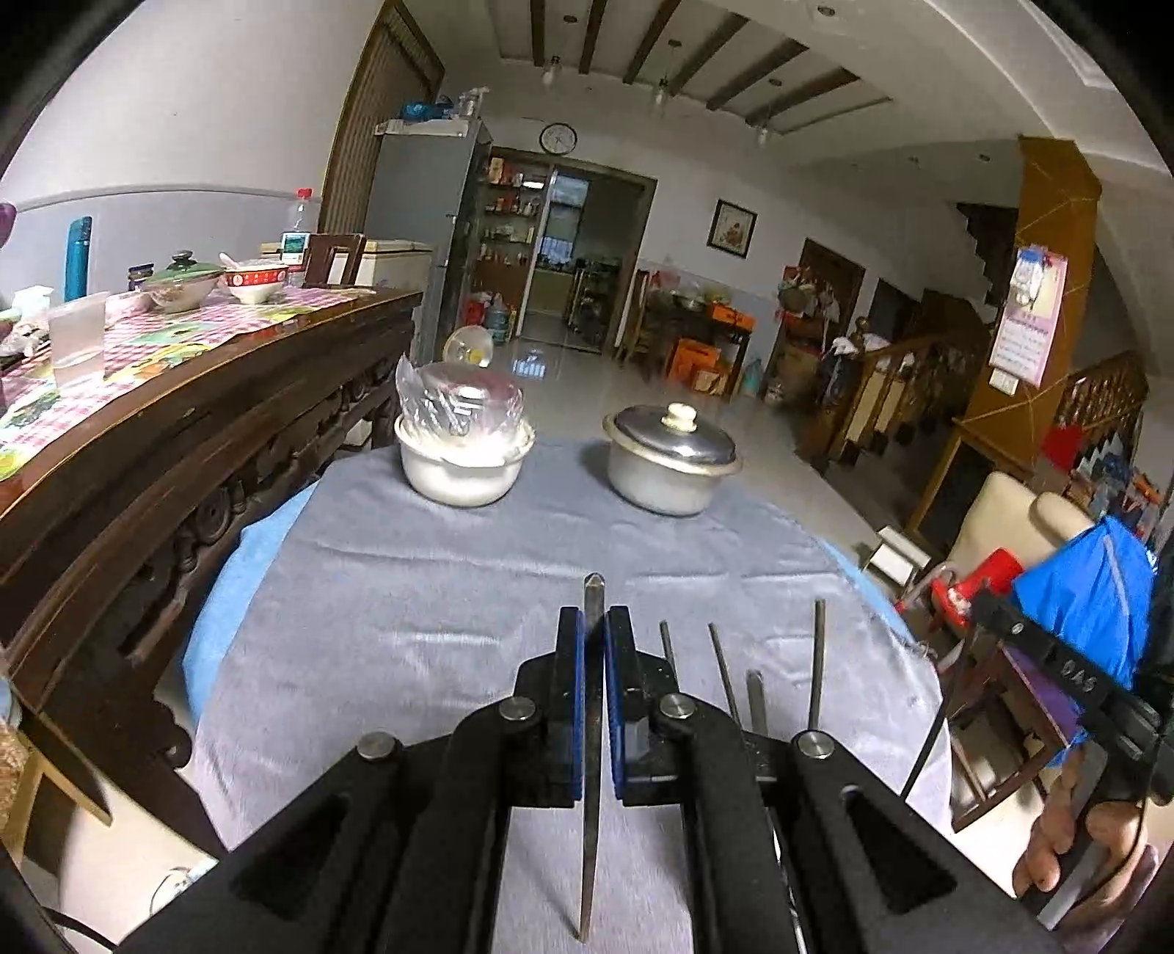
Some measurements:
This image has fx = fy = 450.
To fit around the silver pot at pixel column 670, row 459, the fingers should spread 7.5 inches.
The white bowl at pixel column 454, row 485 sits 20.5 inches from the camera.
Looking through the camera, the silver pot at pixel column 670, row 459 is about 23.3 inches away.
